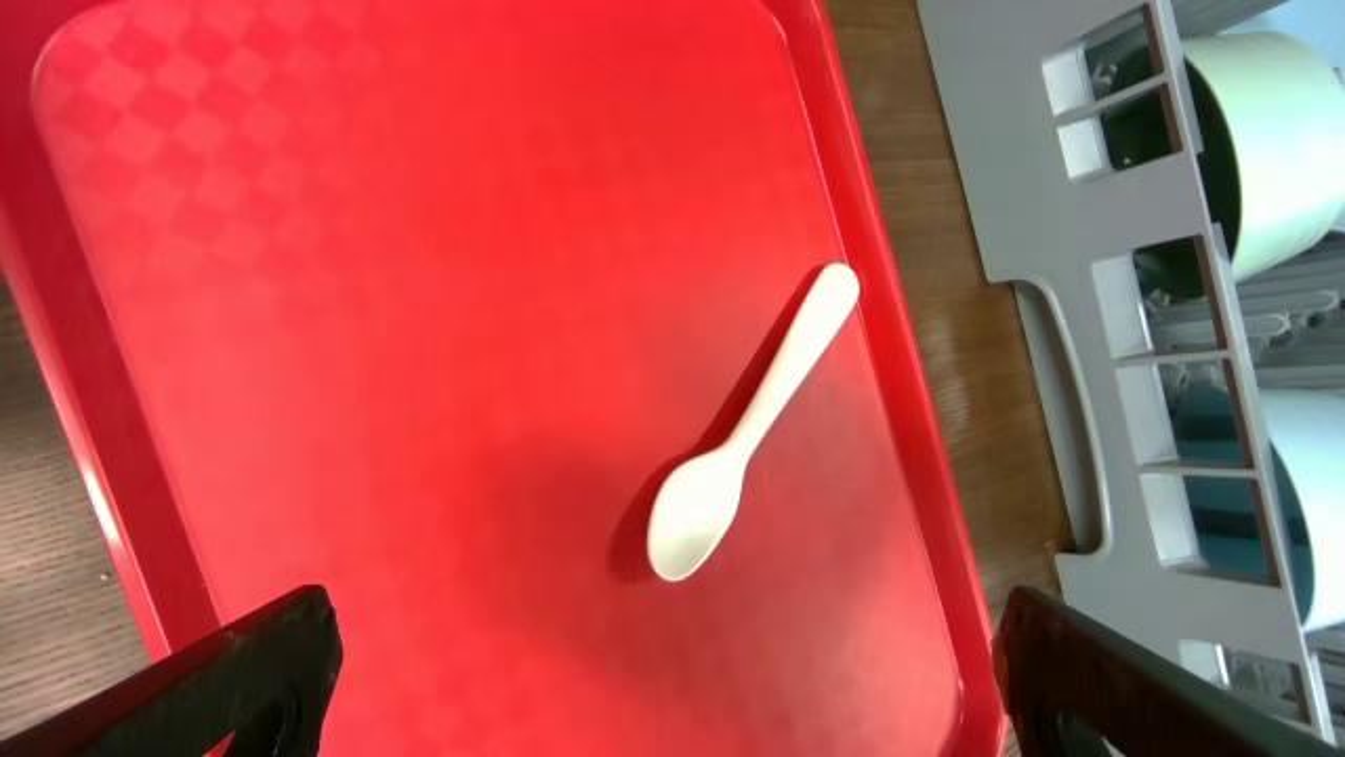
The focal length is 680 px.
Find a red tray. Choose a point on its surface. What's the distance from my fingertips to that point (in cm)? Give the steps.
Where the fingertips would meet: at (666, 622), depth ≈ 9.5 cm
Red tray: at (423, 234), depth ≈ 23.5 cm
Ahead = object depth − fingertip depth = 23.5 − 9.5 = 14.0 cm
Right of the fingertips ≈ -8.5 cm
Down from the fingertips ≈ -8.4 cm
Distance = √(ahead² + right² + down²) = √(14.0² + (-8.5)² + (-8.4)²) = 18.4 cm
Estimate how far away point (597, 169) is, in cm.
26.4
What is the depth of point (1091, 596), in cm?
35.2
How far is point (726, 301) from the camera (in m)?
0.28
